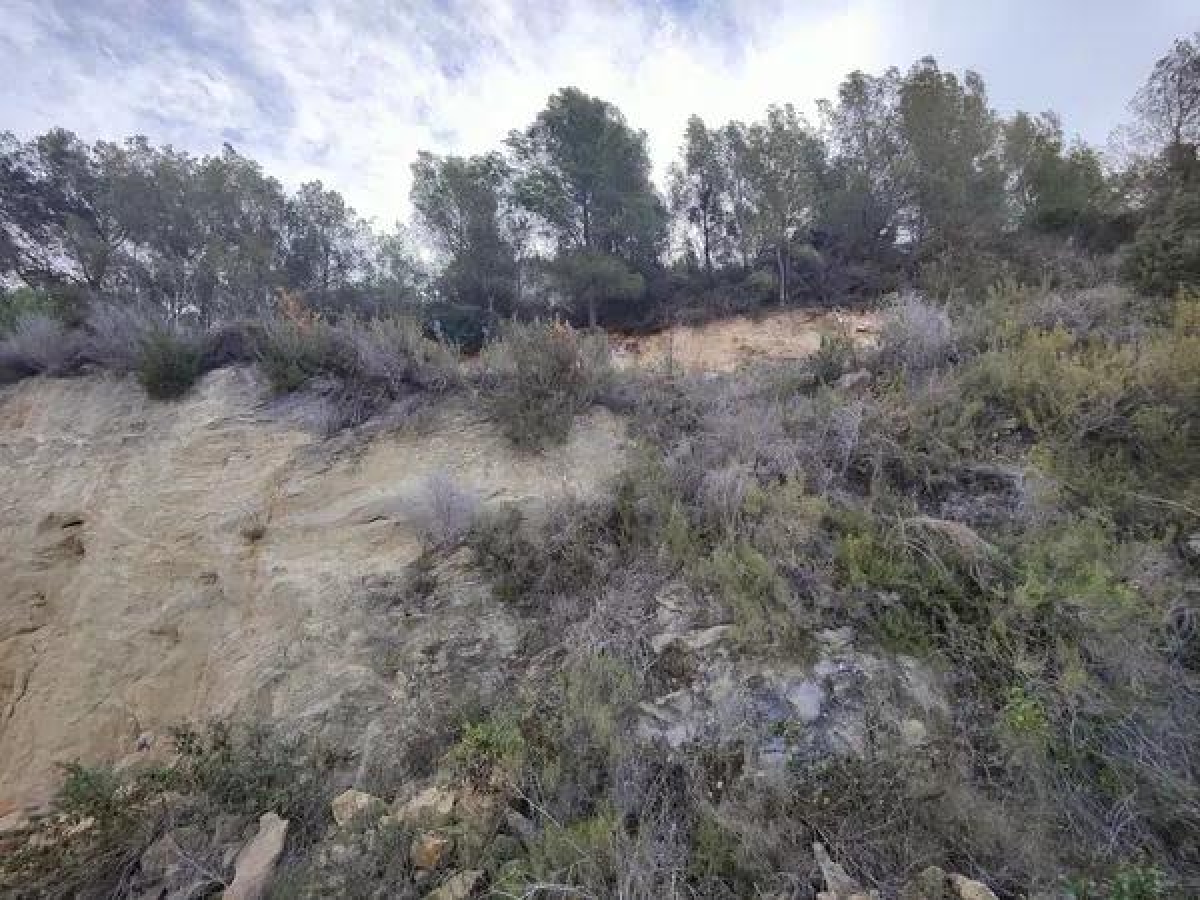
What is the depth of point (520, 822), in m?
2.547
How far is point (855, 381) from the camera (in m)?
5.324
